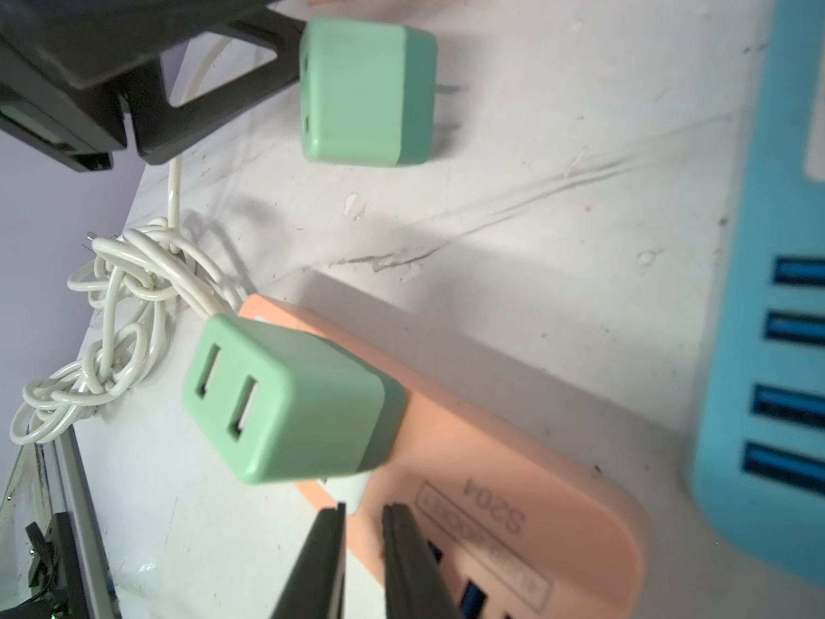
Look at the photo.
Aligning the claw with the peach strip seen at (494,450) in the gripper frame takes 3.2 cm right and 2.1 cm up.
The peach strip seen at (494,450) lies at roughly 9.0 cm from the camera.
